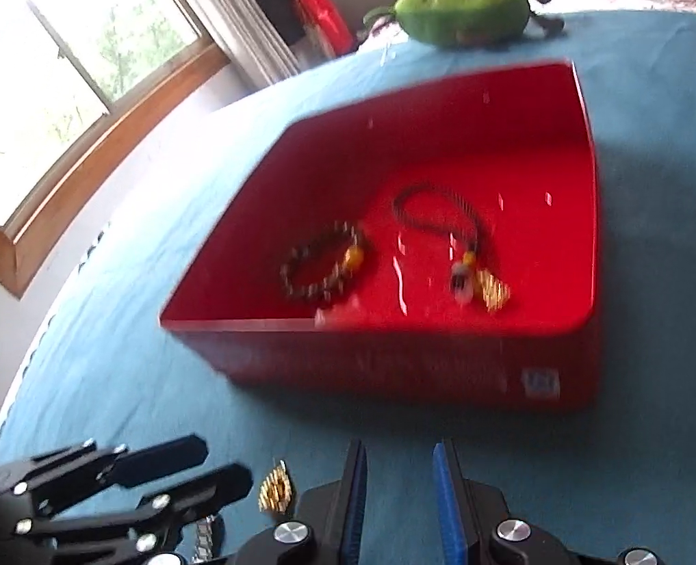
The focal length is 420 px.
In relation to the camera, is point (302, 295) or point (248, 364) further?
point (302, 295)

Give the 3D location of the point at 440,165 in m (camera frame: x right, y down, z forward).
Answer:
(0.074, -0.098, 0.334)

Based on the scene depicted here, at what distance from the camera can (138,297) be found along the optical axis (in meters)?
0.460

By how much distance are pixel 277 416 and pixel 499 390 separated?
140mm

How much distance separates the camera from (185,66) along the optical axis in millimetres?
1705

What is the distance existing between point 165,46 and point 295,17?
0.790 m

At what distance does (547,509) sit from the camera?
0.142m

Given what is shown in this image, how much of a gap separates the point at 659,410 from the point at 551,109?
227 millimetres

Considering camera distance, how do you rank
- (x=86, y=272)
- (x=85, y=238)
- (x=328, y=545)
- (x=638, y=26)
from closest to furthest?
(x=328, y=545) → (x=638, y=26) → (x=86, y=272) → (x=85, y=238)

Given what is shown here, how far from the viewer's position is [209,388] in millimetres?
293

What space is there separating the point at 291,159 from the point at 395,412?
9.89 inches

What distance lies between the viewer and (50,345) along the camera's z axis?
0.567 meters

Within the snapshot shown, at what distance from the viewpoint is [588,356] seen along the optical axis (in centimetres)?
13.5

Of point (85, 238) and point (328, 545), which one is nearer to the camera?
point (328, 545)

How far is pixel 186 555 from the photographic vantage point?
21.1 centimetres

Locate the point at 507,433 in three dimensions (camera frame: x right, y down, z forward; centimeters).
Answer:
(7.3, 6.8, 17.3)

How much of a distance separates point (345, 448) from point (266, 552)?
14.9 cm

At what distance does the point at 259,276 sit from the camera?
0.331 meters

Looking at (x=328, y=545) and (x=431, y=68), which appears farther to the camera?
(x=431, y=68)

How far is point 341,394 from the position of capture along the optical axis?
0.231 meters

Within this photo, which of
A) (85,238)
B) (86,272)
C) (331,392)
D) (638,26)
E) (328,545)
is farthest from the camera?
(85,238)

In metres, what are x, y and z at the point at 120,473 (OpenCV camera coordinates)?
(-0.118, 0.090, 0.174)

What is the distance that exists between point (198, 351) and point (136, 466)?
9.2 cm
